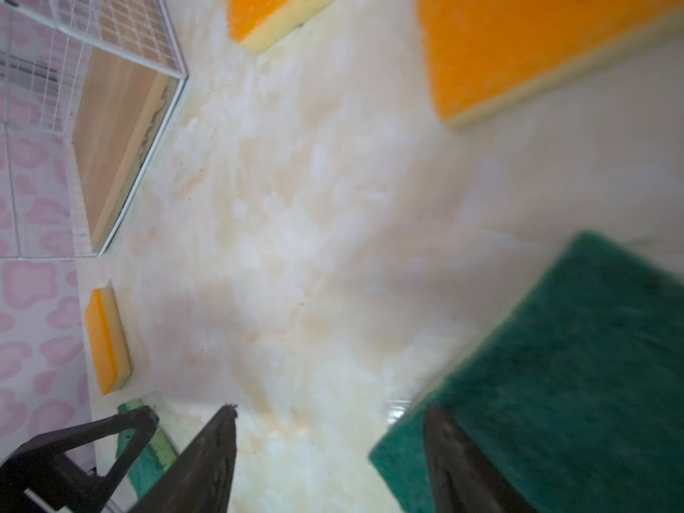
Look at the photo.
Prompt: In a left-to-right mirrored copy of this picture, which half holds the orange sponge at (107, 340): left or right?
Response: Right

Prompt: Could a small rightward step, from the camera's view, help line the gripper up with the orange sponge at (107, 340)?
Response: No

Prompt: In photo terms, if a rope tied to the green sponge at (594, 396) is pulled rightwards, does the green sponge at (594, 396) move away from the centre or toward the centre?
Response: Away from the centre

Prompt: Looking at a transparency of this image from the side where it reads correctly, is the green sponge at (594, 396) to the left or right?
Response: Right

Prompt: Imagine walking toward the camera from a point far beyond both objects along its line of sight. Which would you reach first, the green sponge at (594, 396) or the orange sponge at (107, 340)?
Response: The orange sponge

